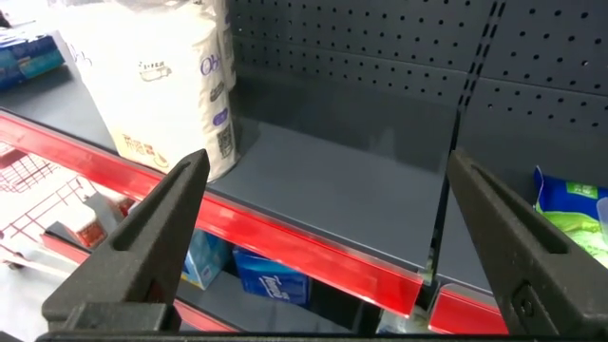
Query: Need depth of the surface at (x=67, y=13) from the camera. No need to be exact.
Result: 11 inches
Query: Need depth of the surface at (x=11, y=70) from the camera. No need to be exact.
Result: 20 inches
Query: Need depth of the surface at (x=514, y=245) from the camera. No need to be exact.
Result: 3 inches
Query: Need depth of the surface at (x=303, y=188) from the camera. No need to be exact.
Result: 14 inches
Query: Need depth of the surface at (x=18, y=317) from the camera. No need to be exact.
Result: 47 inches
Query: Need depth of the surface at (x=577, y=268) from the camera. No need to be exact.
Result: 3 inches
